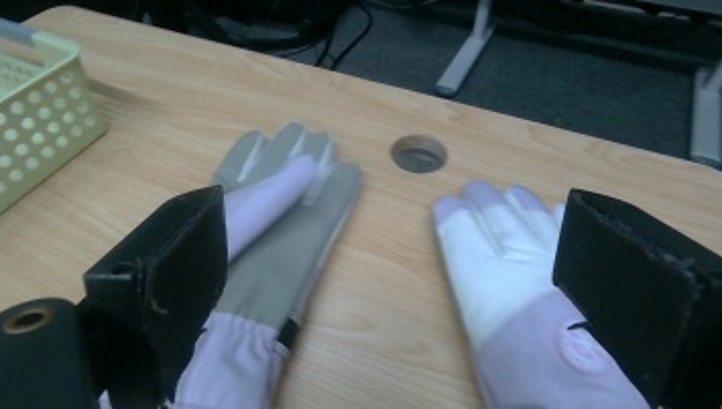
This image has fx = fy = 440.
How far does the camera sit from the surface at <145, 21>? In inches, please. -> It's about 53.4 in away.
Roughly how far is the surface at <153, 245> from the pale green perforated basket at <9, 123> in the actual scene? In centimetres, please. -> It's about 34.6 cm.
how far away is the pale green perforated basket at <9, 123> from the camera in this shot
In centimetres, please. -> The depth is 31.7 cm.
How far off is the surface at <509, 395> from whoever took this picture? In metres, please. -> Somewhere near 0.226 m.
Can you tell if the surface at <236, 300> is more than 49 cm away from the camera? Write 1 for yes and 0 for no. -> 0
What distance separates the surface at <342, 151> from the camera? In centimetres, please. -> Looks like 39.1 cm.
